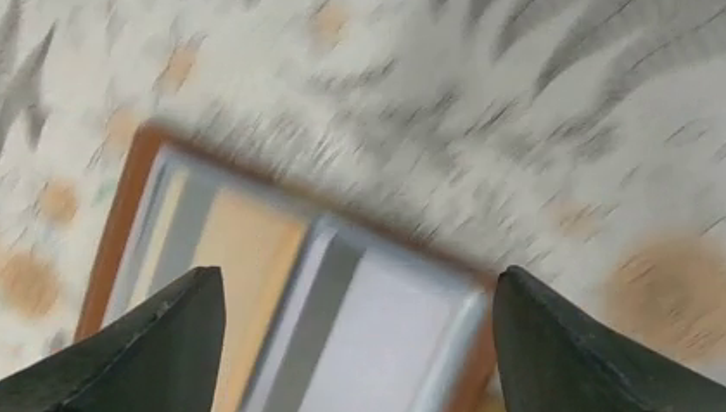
Input: Identify the one closer to the camera: the spot at (x=548, y=218) or the spot at (x=128, y=343).
Output: I'd say the spot at (x=128, y=343).
Input: Estimate the distance between the camera and the spot at (x=320, y=2).
Output: Approximately 27 centimeters.
Input: What's the depth to the spot at (x=476, y=373)?
Output: Roughly 26 centimeters from the viewpoint.
Input: Tell me if the spot at (x=54, y=134) is nearer to the camera than 20 centimeters. (Y/N)
Output: N.
Input: Would you say the spot at (x=59, y=82) sits under 16 centimeters away from the camera? (Y/N)
Output: N.
Input: How far is the spot at (x=54, y=134) located from the spot at (x=548, y=218)?
Output: Estimated: 20 centimeters.
Input: For this image, determine the depth of the spot at (x=267, y=374).
Output: Its depth is about 28 centimeters.
